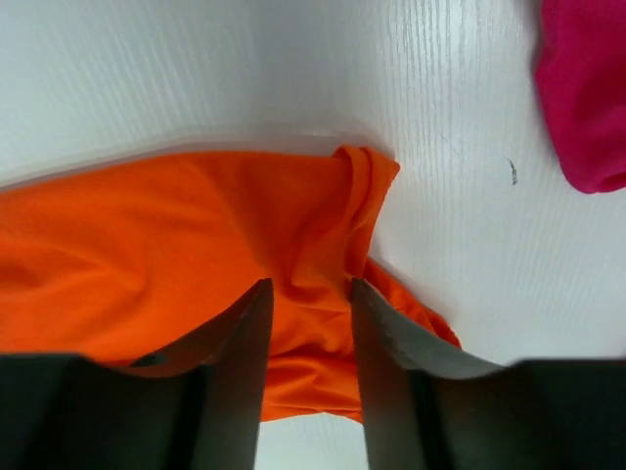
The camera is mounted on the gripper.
lens-to-spot at pixel (x=22, y=270) distance: 20.5 centimeters.
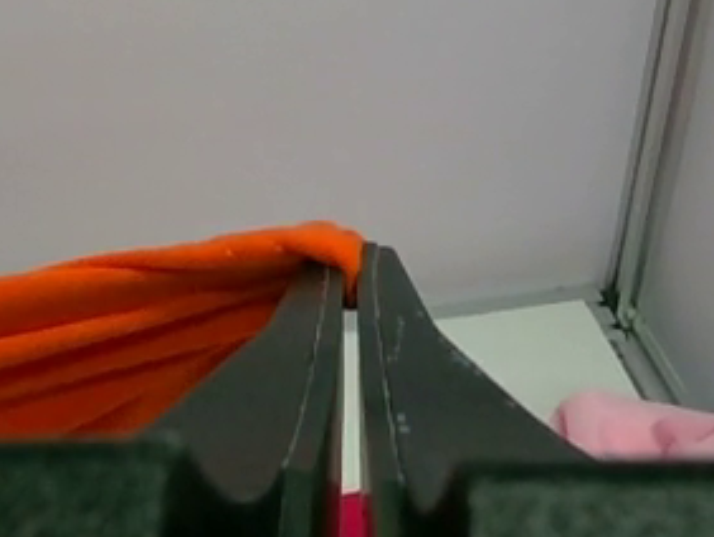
lens-to-spot at pixel (x=393, y=41) distance: 72.3 centimeters.
